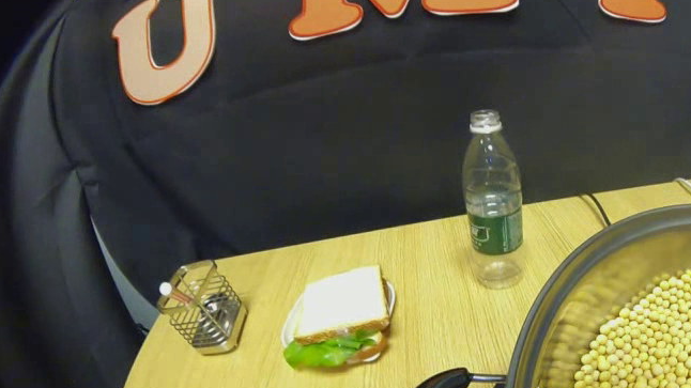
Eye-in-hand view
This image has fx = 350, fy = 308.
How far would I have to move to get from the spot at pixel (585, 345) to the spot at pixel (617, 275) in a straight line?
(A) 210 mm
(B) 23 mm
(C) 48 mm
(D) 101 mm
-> (C) 48 mm
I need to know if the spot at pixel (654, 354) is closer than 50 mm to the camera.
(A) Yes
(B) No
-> (B) No
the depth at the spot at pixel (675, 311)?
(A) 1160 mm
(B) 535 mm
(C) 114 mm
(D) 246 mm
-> (C) 114 mm
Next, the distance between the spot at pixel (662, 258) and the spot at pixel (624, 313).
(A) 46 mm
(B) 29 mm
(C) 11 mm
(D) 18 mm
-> (A) 46 mm
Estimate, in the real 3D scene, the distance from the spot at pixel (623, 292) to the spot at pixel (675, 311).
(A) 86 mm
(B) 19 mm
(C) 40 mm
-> (C) 40 mm
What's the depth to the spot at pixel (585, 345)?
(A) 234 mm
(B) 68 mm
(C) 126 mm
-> (C) 126 mm
